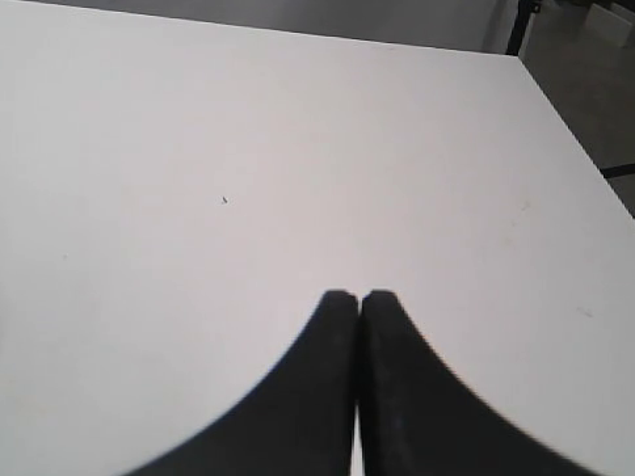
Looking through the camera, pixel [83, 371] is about 0.32 m away.
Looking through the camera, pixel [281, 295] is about 0.38 m away.
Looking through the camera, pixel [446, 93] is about 0.61 m away.
